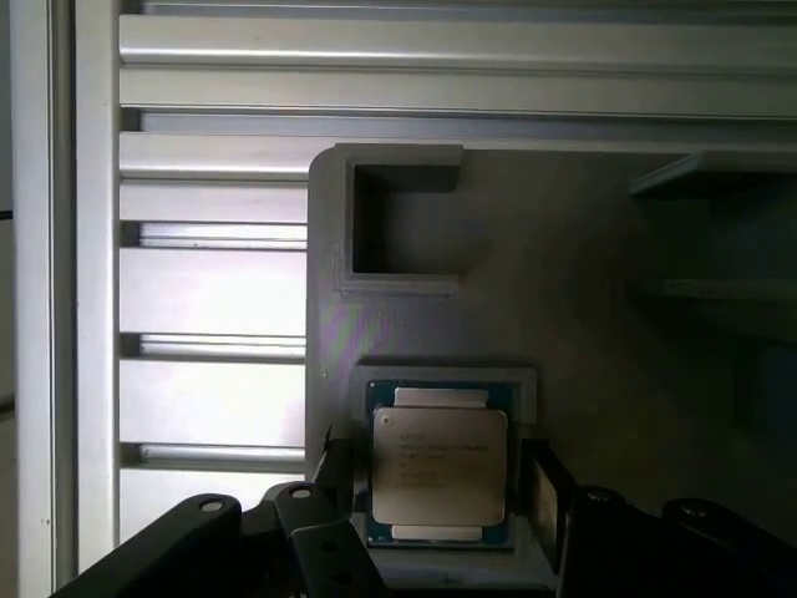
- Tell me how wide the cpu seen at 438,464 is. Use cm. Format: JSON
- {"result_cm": 4.4}
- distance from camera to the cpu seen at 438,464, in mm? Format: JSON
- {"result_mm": 156}
